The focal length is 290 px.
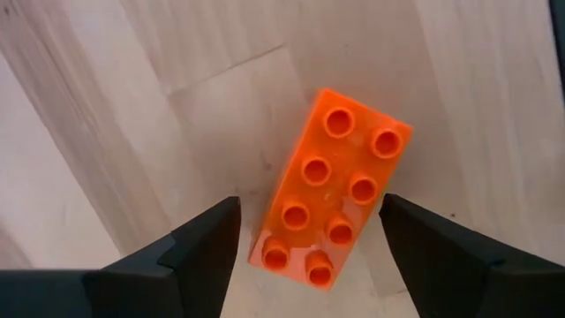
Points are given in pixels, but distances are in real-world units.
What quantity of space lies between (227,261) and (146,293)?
4.3 centimetres

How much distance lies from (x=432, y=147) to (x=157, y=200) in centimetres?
11.1

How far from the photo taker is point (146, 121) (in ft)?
0.348

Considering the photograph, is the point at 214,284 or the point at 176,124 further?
the point at 176,124

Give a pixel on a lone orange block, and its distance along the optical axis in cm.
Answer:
(330, 190), 9.3 cm

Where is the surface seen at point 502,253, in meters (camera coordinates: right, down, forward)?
(0.049, 0.020, 0.063)

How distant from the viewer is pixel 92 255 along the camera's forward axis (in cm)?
11.7

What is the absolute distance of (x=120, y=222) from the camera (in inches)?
4.50

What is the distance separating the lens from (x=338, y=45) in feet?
0.337

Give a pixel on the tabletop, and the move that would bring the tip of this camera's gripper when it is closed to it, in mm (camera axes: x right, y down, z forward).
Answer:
(106, 132), offset (-77, -30, -3)

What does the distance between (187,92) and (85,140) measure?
44 millimetres

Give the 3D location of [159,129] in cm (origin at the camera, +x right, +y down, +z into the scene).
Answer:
(-4.7, -1.2, 10.7)

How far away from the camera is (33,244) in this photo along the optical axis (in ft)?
0.378

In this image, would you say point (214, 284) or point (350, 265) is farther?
point (350, 265)

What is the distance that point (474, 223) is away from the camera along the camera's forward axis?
0.394ft

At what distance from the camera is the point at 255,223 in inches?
4.59

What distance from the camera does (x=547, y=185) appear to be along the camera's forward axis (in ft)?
0.386

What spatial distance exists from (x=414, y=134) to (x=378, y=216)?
3.6 centimetres

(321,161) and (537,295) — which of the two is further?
(321,161)
